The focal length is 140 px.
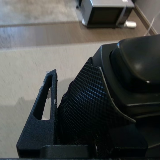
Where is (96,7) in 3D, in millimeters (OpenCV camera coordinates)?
(160, -756, 1526)

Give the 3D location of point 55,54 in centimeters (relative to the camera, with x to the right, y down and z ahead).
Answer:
(-6.6, -6.8, 38.0)

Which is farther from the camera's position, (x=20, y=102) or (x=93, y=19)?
(x=93, y=19)

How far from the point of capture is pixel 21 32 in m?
1.553

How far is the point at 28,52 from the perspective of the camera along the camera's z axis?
0.366 metres

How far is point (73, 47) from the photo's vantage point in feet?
1.330

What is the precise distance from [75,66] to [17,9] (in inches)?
70.20

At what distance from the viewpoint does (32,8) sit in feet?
5.863

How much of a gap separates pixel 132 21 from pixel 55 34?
103.9 centimetres

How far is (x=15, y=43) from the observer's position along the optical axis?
4.774ft

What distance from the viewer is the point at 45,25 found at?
5.463ft

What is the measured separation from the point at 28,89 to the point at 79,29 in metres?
1.535

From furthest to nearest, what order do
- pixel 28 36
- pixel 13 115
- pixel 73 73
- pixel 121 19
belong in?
pixel 121 19 > pixel 28 36 > pixel 73 73 > pixel 13 115

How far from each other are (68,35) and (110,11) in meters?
0.512

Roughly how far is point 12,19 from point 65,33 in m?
0.677

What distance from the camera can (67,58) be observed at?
0.380 meters

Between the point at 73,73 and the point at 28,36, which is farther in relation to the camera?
the point at 28,36

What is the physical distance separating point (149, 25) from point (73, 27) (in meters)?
0.923

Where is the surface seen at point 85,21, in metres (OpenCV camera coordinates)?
(0.062, -0.688, 1.711)

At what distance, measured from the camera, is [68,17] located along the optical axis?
180.2 cm

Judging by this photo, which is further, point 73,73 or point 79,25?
point 79,25

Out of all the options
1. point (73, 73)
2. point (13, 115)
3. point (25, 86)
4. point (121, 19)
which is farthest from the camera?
point (121, 19)

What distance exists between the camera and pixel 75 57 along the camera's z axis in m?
0.388
